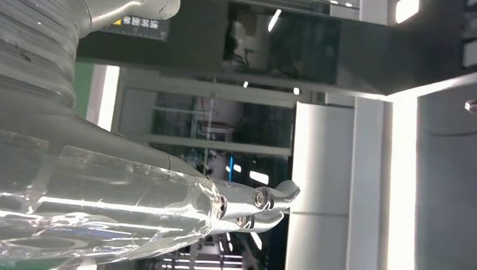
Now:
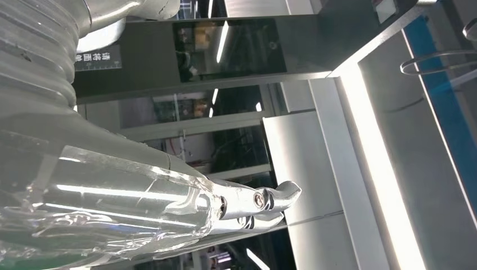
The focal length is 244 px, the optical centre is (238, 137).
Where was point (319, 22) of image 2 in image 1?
[390, 37]
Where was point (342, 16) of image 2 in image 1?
[419, 40]
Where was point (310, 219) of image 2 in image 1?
[315, 213]
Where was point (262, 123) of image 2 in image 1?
[295, 107]
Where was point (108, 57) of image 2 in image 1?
[156, 25]
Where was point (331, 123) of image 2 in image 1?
[366, 126]
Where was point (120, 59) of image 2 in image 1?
[168, 31]
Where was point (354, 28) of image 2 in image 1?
[428, 59]
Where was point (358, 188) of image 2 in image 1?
[372, 199]
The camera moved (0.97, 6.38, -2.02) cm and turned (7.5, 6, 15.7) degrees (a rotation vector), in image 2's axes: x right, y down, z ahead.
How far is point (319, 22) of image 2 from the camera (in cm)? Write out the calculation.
Same point in image 1: (390, 37)
Lens distortion: small
Corrected for the turn = (390, 37) rotated by (-7.5, -6, -15.7) degrees = (326, 46)
Shift in y = 46 - 22 = 24 px
Pixels from centre = 46 - 137 = -91 px
Depth = (focal length * move down - pixels from centre * move ahead) / shift = (244 * 6.38 - (-91) * (-2.02)) / 24 = (1556.72 - 183.82) / 24 = 1372.9 / 24 = 57.2 cm
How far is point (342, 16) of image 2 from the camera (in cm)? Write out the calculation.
Same point in image 1: (419, 40)
Lens distortion: small
Corrected for the turn = (419, 40) rotated by (-7.5, -6, -15.7) degrees = (350, 43)
Shift in y = 43 - 16 = 27 px
Pixels from centre = 43 - 137 = -94 px
Depth = (focal length * move down - pixels from centre * move ahead) / shift = (244 * 6.38 - (-94) * (-2.02)) / 27 = (1556.72 - 189.88) / 27 = 1366.84 / 27 = 50.6 cm
